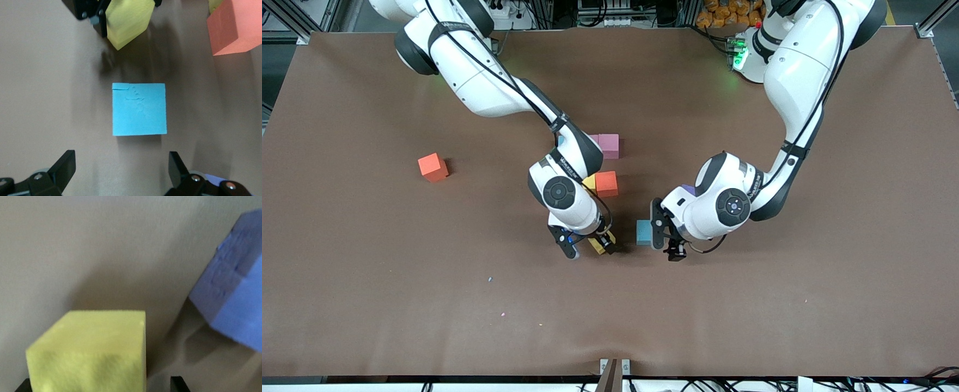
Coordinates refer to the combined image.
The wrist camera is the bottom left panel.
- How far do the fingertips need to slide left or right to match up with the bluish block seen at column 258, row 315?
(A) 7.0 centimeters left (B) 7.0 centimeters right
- B
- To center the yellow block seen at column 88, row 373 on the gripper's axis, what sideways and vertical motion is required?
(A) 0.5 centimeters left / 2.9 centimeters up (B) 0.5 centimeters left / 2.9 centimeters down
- A
